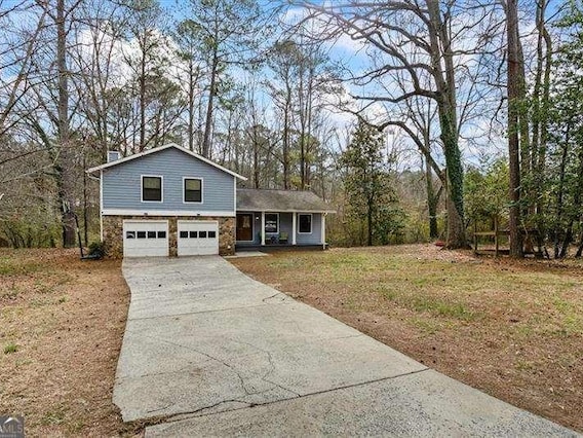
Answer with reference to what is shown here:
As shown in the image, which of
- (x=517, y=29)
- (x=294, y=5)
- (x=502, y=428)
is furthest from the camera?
(x=517, y=29)

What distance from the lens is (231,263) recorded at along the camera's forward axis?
12.8 meters

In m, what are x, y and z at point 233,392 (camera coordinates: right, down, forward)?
(-0.53, 1.59, 3.18)

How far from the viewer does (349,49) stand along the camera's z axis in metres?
12.5

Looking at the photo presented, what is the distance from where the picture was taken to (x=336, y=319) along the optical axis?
5581 mm

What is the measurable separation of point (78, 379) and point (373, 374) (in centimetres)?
301

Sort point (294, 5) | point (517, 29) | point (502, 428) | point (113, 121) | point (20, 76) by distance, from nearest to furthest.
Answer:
point (502, 428)
point (20, 76)
point (294, 5)
point (517, 29)
point (113, 121)

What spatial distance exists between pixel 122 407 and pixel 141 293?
5.04 metres

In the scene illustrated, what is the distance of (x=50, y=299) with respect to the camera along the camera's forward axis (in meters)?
7.08

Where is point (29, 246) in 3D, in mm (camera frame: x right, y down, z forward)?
(-14895, 1547, 19569)

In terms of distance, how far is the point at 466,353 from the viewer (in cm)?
420

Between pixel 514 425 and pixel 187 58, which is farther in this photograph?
pixel 187 58

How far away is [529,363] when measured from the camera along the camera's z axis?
3897mm

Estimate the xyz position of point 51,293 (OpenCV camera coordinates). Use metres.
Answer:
(-5.33, 1.66, 7.67)

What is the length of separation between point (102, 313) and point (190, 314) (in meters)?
1.67

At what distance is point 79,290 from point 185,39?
15675 millimetres

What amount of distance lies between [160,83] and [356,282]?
53.3ft

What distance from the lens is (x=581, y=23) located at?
9423mm

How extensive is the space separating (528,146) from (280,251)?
10.8 m

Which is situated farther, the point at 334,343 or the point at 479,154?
the point at 479,154

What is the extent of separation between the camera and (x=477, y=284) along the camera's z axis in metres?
8.06

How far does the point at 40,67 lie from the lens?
719 cm

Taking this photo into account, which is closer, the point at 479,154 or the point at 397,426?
the point at 397,426
